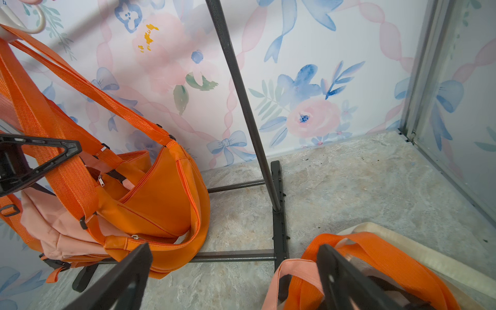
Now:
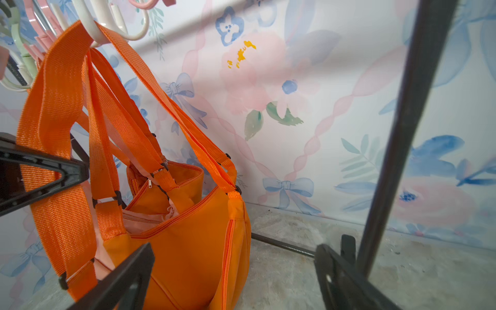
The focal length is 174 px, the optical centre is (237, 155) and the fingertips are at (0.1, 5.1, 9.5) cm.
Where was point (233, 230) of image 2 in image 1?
[182, 166]
